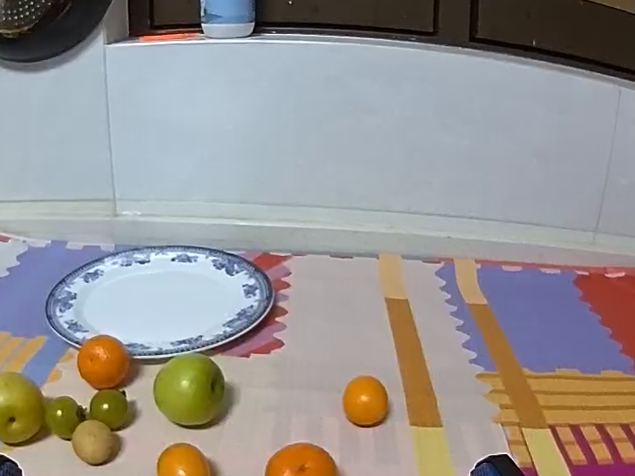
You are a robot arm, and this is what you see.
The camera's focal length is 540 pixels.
If the photo were rotated a quarter turn clockwise, would the plate @ x=168, y=301 end up nearer the bottom or top? -> top
Once the photo is flipped left to right, which side of the frame holds the green apple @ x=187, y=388, left or right? -> right
If the camera turned away from the green apple by mistake, from which edge of the view would the green apple leave, left or right? -> left
